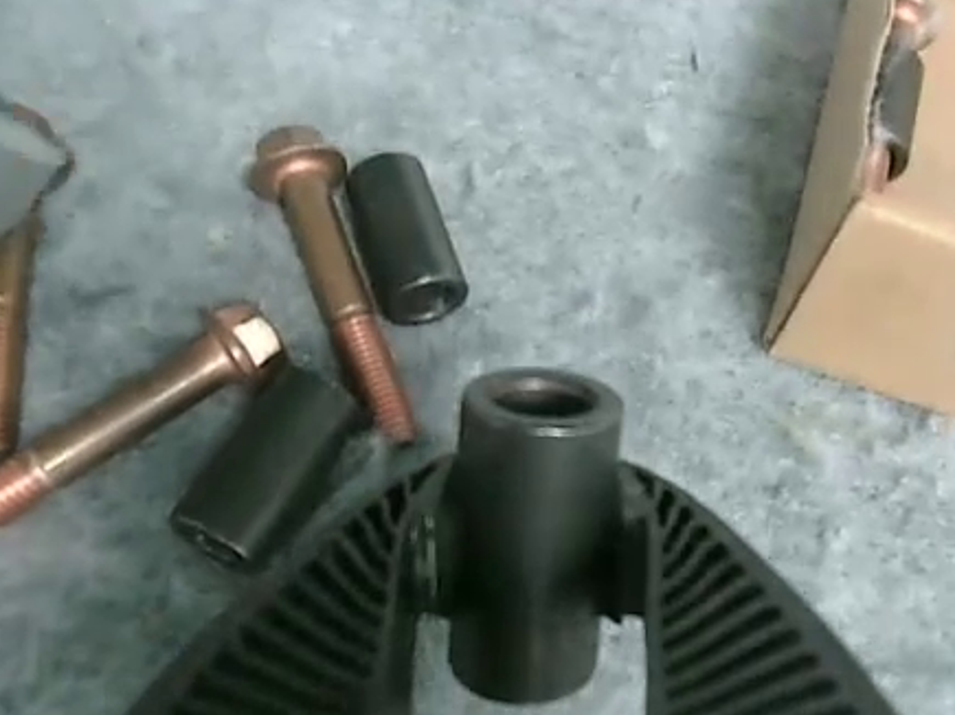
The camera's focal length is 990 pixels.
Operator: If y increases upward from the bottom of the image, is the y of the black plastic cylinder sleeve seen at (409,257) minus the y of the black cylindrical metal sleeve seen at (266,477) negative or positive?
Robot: positive
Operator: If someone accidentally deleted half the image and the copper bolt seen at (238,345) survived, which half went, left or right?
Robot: right
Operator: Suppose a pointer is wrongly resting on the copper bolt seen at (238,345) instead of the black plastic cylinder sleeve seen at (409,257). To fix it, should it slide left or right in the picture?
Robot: right
